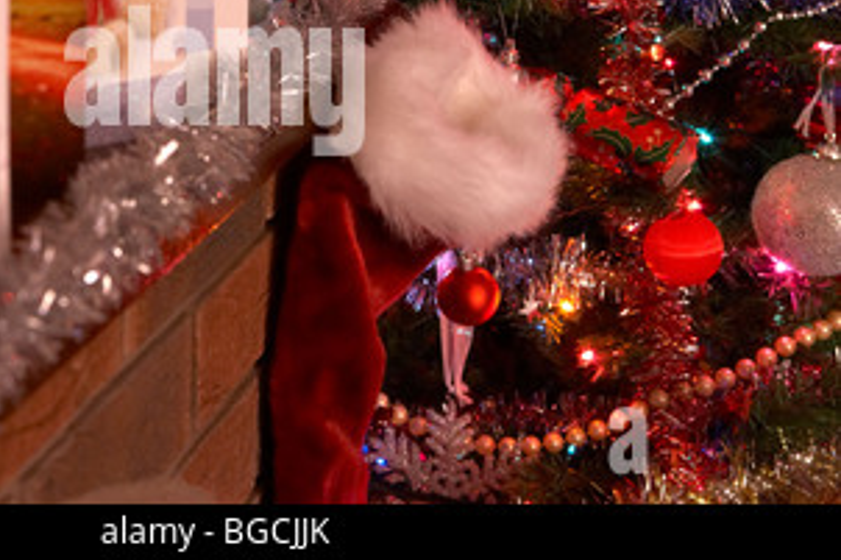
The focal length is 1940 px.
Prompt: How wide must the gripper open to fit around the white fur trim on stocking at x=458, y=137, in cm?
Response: 14.1 centimeters

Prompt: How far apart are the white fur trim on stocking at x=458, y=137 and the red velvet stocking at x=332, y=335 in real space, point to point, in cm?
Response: 15.5 centimeters

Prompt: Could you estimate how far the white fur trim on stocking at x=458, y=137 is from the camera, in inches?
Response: 44.4 inches

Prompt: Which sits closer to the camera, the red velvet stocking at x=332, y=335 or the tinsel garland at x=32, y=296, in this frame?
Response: The tinsel garland

